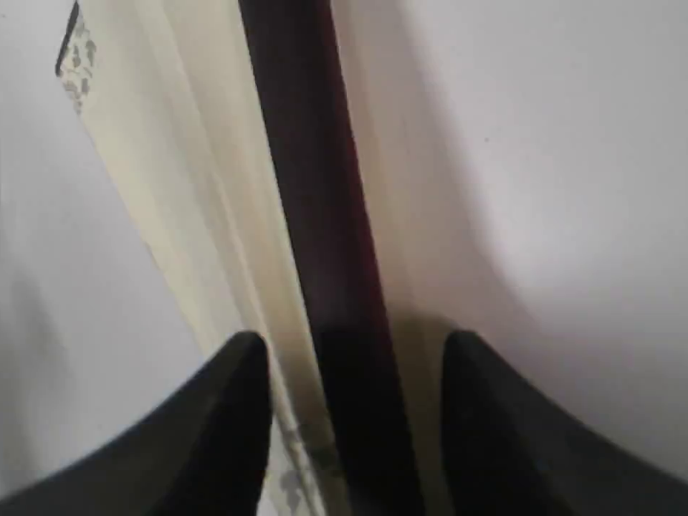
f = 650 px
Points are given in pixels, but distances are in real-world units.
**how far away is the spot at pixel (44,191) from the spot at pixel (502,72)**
Somewhere around 231 mm.

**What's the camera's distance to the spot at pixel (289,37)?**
Maybe 117 mm.

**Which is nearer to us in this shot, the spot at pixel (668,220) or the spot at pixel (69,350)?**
The spot at pixel (668,220) is closest.

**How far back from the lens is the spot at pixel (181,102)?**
Maybe 179 mm.

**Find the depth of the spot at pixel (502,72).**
It's 108 mm away.

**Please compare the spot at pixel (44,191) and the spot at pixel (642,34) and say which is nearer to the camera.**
The closer one is the spot at pixel (642,34).

